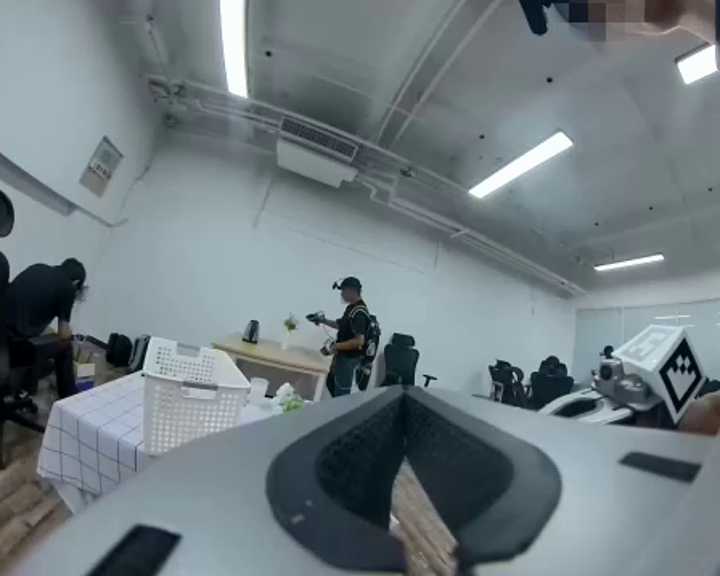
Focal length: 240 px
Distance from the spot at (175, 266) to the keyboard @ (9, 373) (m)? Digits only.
not in view
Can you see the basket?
yes
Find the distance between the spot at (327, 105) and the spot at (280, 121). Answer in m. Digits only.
0.59
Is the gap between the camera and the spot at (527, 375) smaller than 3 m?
no
